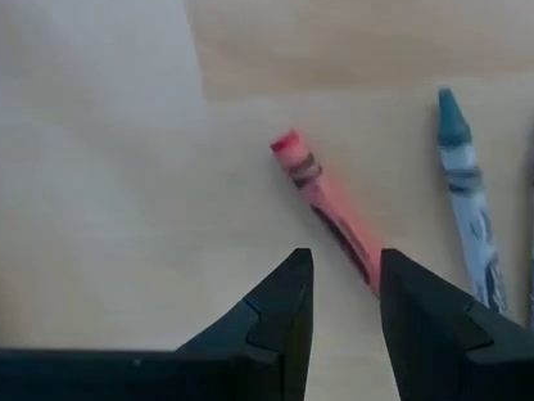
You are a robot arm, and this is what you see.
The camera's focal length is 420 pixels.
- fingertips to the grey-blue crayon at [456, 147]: Right: 3cm; up: 3cm; forward: 1cm
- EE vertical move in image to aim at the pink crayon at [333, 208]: Up
